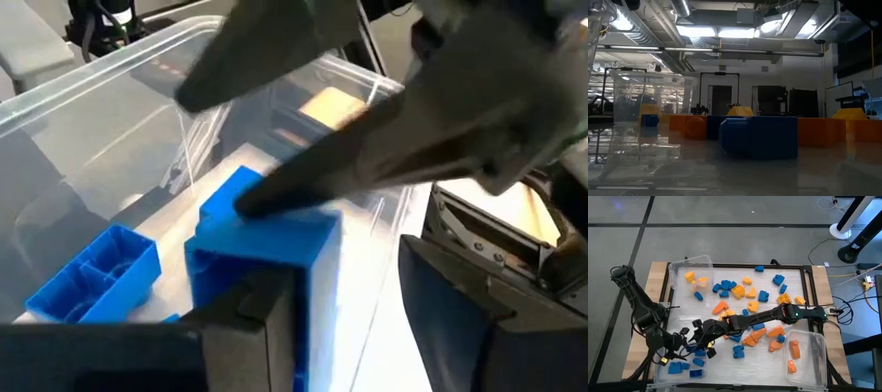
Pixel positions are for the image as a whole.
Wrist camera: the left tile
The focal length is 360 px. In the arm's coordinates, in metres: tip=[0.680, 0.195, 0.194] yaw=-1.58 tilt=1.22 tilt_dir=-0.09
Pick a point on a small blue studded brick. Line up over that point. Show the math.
Small blue studded brick: at (259, 236)
Where the gripper would land: (351, 255)
Offset right in the image ~ -0.029 m
Offset up in the image ~ -0.009 m, after correcting for the viewing angle (in raw pixels, the point is above the landing spot)
Image right, in the arm's axes = (cos(yaw), sin(yaw)) = (cos(-1.58), sin(-1.58)) = (-0.009, -1.000)
Image up, in the arm's axes = (-sin(yaw), cos(yaw)) = (1.000, -0.009)
Move = offset right * image right + offset up * image up = -0.029 * (-0.009, -1.000) + (-0.009) * (1.000, -0.009) = (-0.009, 0.029) m
New position = tip + move = (0.680, 0.195) + (-0.009, 0.029) = (0.671, 0.224) m
Length of the move = sqrt((-0.009)**2 + 0.029**2) = 0.030 m
Lined up already (within 0.02 m)? 0.030 >= 0.02, so no
